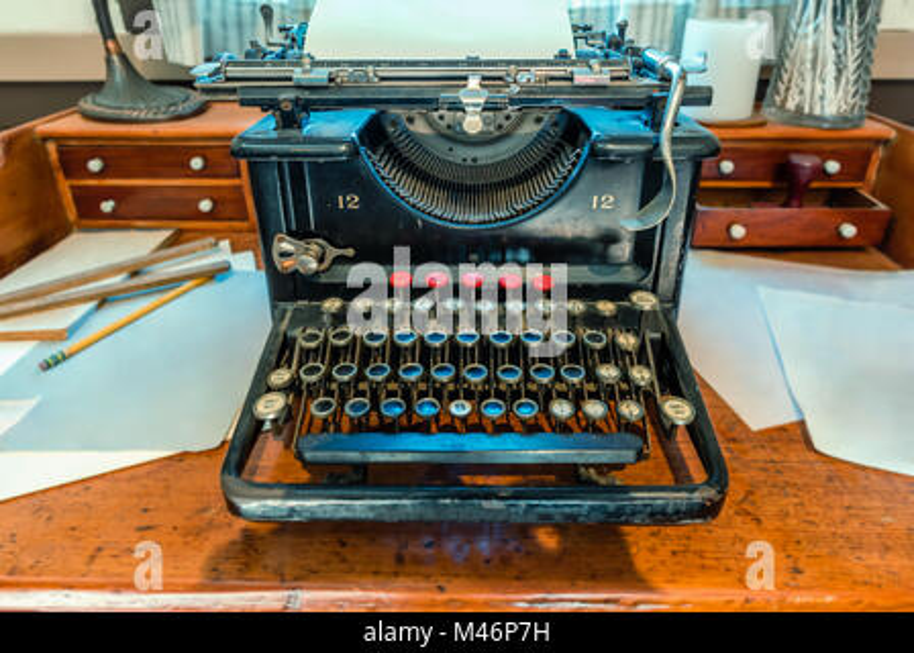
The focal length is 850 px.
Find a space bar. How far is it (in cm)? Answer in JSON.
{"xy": [470, 449], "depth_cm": 46.7}
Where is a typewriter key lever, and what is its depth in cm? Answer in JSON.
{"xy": [305, 256], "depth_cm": 54.0}
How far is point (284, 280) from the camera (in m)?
0.560
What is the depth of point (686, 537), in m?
0.449
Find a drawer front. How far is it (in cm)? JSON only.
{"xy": [790, 227], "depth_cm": 73.8}
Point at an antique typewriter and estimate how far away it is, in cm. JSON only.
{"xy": [474, 286], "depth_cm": 55.1}
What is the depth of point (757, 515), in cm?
46.1
